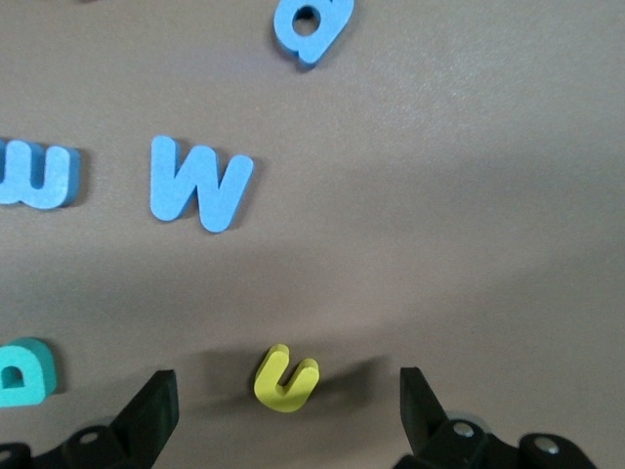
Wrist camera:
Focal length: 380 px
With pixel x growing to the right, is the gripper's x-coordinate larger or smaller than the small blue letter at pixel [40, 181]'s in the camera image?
larger
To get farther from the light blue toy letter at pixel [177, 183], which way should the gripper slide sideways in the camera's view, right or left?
right
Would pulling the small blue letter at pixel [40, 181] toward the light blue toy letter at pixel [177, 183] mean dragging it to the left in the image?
no
